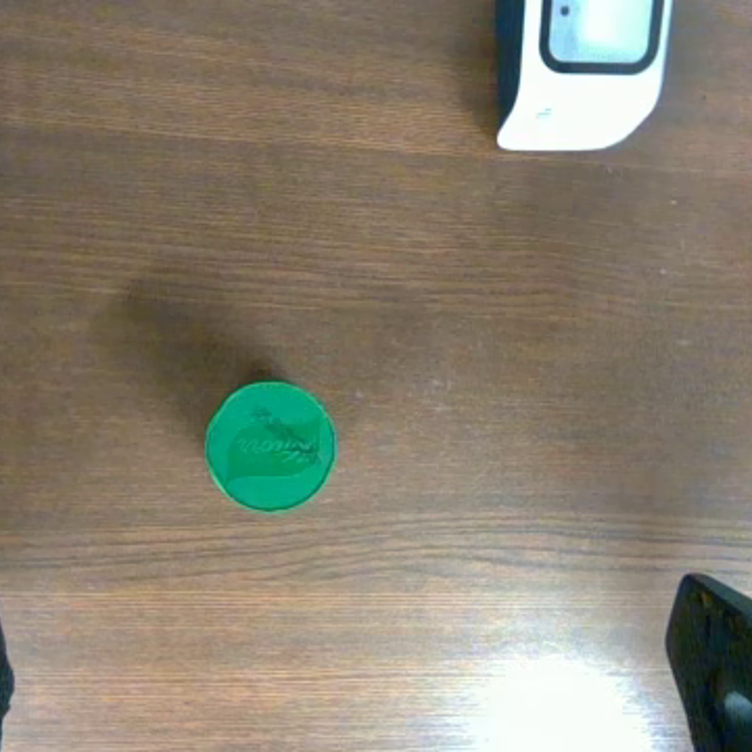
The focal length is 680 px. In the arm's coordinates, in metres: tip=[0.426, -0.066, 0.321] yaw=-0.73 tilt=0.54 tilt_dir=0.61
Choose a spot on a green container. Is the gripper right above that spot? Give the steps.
Green container: at (270, 445)
Spot straight below the gripper: (269, 476)
Gap right in the image ≈ 0.000 m
Gap up in the image ≈ 0.015 m
Image right, in the arm's axes = (cos(yaw), sin(yaw)) = (cos(-0.73), sin(-0.73)) = (0.745, -0.667)
Image up, in the arm's axes = (-sin(yaw), cos(yaw)) = (0.667, 0.745)
Move = gap right · image right + gap up · image up = 0.000 · (0.745, -0.667) + 0.015 · (0.667, 0.745) = (0.010, 0.011) m
Goal = tip + move = (0.426, -0.066) + (0.010, 0.011) = (0.436, -0.055) m
Distance to move = √(0.010² + 0.011²) = 0.015 m
Lined up (within 0.02 m)? 0.015 < 0.02, so yes
